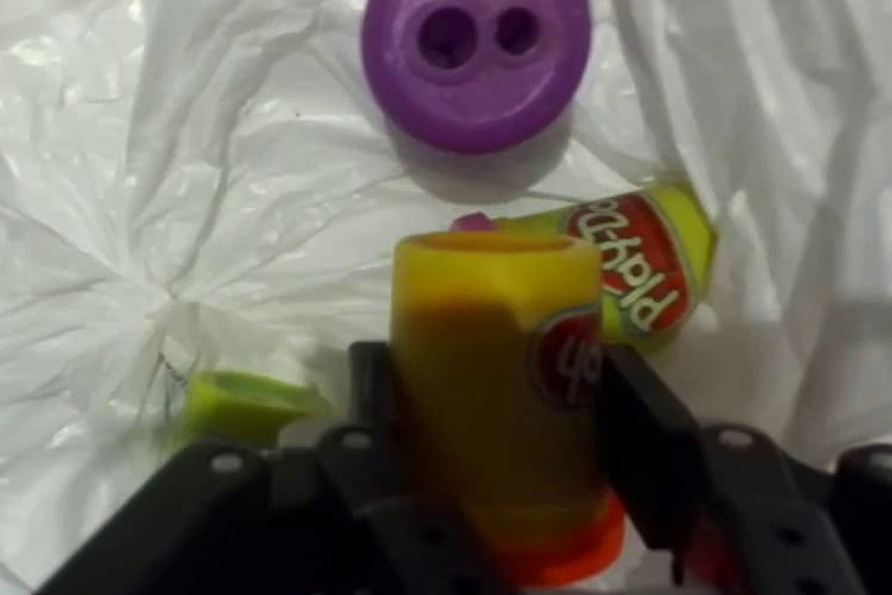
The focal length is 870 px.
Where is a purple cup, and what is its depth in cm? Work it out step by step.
Location: (476, 92)
Edge pixels: (361, 36), (590, 36)
Span in pixels = 590 - 361 = 229 px
Actual span ≈ 4.4 cm
Depth = focal length * actual span / span in pixels = 870 * 4.4 / 229 = 16.7 cm
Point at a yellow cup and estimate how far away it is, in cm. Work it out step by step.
Location: (483, 357)
Edge pixels: (411, 416), (588, 401)
Span in pixels = sqrt((588 - 411)^2 + (416 - 401)^2) = 178 px
Actual span ≈ 3.0 cm
Depth = focal length * actual span / span in pixels = 870 * 3.0 / 178 = 14.7 cm
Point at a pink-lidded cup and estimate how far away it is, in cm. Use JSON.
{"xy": [646, 263], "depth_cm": 18.9}
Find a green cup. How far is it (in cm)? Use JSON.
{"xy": [244, 411], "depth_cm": 20.9}
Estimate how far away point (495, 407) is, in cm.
14.6
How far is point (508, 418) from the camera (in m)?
0.15
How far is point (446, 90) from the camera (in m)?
0.17
